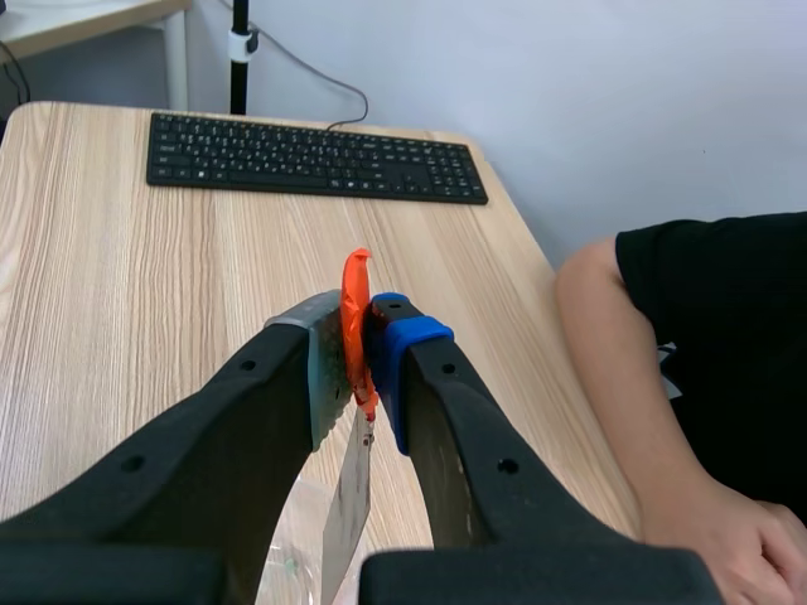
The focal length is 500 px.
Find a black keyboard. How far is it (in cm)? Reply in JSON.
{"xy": [194, 151], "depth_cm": 55.7}
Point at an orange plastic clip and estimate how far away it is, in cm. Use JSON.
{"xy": [354, 303], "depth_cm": 11.7}
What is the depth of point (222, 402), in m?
0.076
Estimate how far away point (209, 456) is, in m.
0.069
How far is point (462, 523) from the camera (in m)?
0.067
